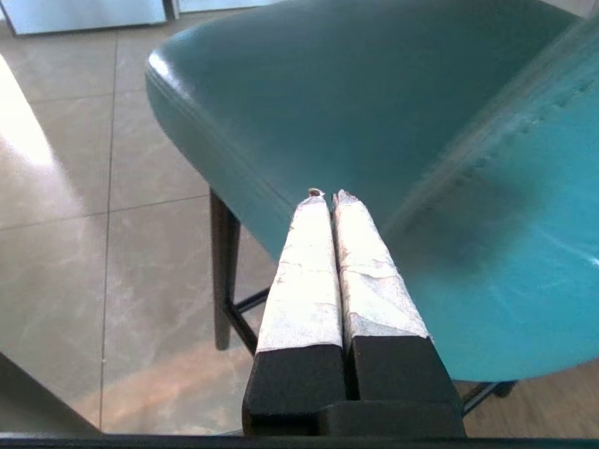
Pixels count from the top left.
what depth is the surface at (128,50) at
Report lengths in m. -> The depth is 1.642 m.
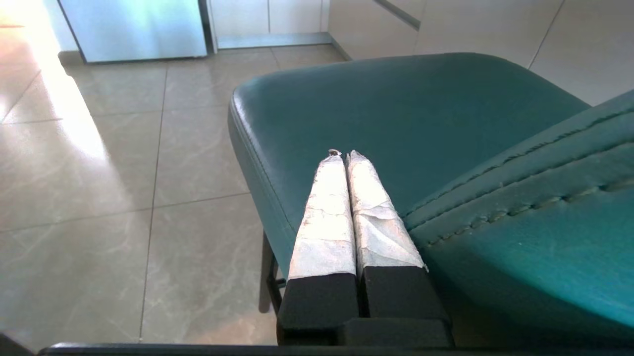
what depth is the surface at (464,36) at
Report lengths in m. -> The depth is 0.880 m.
